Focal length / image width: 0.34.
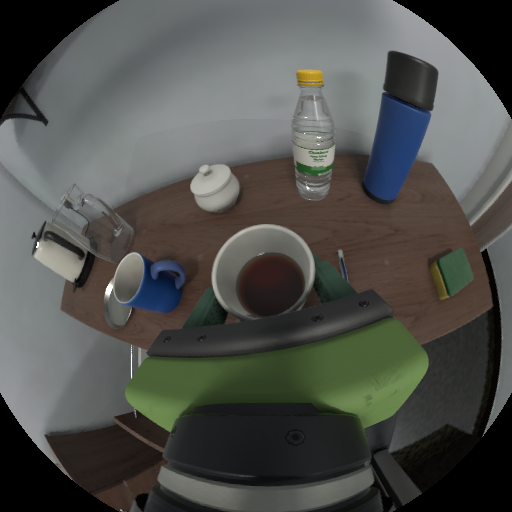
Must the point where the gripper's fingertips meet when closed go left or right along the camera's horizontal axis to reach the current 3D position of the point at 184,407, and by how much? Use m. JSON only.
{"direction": "left", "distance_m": 0.035}

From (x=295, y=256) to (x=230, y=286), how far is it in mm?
68

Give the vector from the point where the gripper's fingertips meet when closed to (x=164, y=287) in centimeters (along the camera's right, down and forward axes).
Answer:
(-14.8, 3.0, 4.6)

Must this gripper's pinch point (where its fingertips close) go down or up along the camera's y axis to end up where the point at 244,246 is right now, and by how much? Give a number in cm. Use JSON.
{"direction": "up", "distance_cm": 2.5}

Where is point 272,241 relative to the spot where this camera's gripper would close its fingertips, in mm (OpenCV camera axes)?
(3, -30, -22)

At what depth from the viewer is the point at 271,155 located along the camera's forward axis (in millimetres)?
380

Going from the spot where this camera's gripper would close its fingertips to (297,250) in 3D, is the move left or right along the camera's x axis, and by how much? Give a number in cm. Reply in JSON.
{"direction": "right", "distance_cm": 2.3}

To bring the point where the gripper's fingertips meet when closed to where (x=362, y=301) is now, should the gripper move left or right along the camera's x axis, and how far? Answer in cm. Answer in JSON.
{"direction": "right", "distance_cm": 3.1}

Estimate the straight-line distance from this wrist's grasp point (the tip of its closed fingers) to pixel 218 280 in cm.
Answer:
6.3

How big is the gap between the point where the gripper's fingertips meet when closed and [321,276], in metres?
0.08

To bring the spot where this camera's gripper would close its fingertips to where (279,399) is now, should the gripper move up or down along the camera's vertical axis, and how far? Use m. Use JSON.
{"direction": "down", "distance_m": 0.021}

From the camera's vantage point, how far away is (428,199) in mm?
237

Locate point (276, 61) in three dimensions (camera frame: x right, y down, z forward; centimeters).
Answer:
(3.6, -34.1, 16.7)

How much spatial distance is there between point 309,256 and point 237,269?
0.08 meters

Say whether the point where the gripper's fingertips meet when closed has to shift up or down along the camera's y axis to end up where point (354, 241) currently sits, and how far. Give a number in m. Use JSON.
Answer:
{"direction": "up", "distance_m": 0.039}

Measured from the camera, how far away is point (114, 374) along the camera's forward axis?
25.67 inches

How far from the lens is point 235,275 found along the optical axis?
0.18 metres

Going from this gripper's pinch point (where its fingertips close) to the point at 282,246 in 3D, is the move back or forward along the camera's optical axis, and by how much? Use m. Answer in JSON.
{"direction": "back", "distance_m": 0.019}

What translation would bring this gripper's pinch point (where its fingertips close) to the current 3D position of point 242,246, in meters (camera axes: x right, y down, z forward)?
(-0.025, -0.025, -0.024)

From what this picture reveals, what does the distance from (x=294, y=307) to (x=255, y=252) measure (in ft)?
0.27
